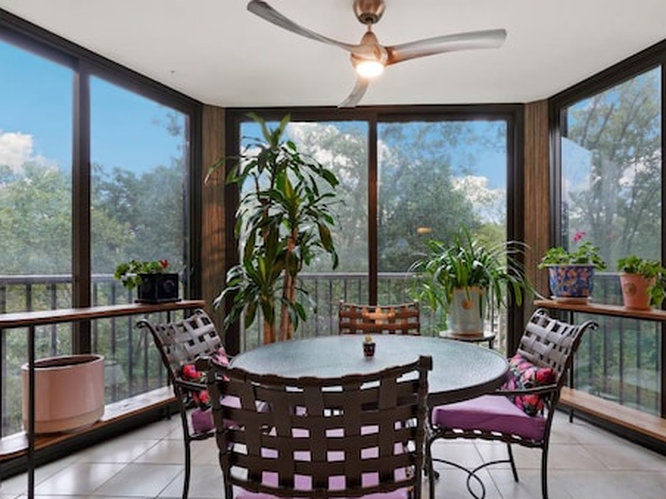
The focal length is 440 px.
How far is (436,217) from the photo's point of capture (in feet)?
12.8

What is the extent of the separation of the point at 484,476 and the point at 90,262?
9.41ft

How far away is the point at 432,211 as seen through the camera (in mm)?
3897

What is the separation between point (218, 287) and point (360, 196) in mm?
1501

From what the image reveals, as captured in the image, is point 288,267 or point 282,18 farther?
point 288,267

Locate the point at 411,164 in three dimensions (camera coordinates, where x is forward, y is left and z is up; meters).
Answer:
(3.93, -0.72, 0.76)

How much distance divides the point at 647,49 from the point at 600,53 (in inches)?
11.5

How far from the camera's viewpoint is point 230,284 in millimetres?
3592

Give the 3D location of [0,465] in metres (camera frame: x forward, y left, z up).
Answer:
(2.45, 1.77, -1.17)

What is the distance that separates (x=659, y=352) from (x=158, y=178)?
3.89 meters

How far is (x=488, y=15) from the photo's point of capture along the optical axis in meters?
2.47

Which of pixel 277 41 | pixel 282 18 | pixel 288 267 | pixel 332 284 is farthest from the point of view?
pixel 332 284

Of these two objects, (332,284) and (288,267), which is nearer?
(288,267)

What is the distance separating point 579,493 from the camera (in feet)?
6.91

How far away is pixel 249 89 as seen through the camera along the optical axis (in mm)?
3591

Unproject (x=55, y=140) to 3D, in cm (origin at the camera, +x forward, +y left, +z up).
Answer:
(302, 179, 70)

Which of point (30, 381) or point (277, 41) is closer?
point (30, 381)

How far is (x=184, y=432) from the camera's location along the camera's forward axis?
1.99 meters

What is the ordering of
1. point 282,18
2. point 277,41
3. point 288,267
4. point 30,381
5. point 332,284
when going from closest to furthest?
point 282,18, point 30,381, point 277,41, point 288,267, point 332,284

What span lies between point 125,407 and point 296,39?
2594mm

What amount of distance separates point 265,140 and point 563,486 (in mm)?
3182

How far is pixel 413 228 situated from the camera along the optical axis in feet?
12.9

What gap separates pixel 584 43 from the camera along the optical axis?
273 centimetres
